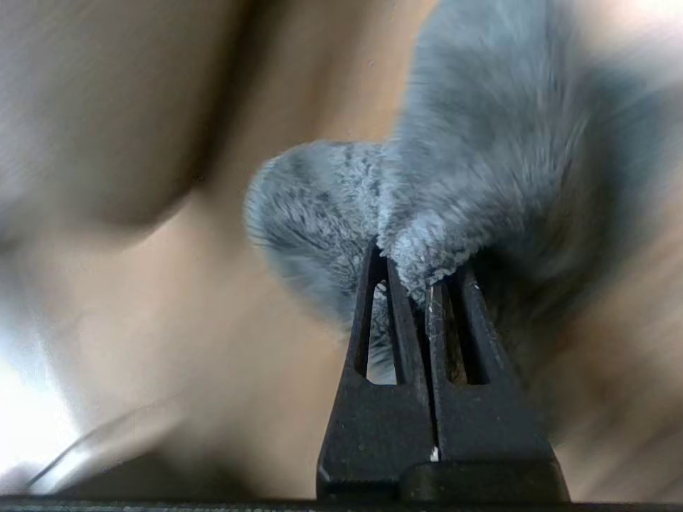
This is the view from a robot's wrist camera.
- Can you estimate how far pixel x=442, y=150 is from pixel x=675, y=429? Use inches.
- It comes to 4.6 inches.
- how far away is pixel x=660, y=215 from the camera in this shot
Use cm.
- It's roughly 12.9 centimetres from the lens.
